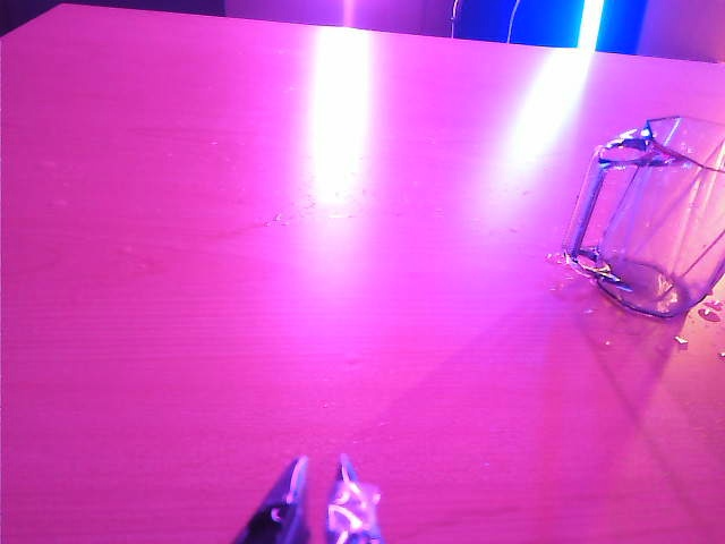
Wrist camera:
> Give a pixel on a mug, and its distance along the optical axis in cm.
(655, 221), 29.4 centimeters
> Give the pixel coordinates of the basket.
The camera can't see the basket from here.
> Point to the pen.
I don't see the pen anywhere in the frame.
